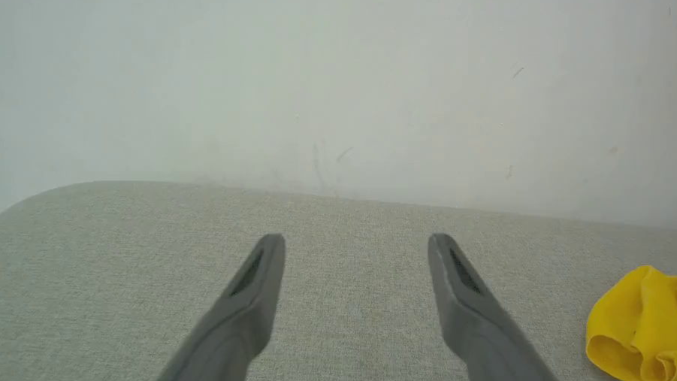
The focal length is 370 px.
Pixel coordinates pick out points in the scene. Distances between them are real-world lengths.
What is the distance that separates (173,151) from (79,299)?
303 mm

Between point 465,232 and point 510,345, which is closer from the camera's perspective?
point 510,345

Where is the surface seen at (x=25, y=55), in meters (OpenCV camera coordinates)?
(-0.376, -0.162, 0.463)

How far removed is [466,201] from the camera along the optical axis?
1.676 ft

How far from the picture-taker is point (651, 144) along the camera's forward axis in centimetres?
43.6

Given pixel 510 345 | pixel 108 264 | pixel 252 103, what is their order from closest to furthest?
1. pixel 510 345
2. pixel 108 264
3. pixel 252 103

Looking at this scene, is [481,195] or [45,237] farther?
[481,195]

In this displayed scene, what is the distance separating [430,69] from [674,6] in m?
0.266

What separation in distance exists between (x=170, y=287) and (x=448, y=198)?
37.3cm

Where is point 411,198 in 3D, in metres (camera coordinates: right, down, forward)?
(0.104, 0.011, 0.517)

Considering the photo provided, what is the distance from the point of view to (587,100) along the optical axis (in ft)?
1.369

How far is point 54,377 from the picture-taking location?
0.648ft

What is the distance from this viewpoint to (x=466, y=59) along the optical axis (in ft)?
1.354

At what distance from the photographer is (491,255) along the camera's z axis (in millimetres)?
290

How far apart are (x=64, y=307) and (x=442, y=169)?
0.411 m

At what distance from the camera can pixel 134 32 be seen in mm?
440

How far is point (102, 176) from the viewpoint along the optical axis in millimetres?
551

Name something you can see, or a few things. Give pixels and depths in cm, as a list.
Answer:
- garment (642, 337): 18.6 cm
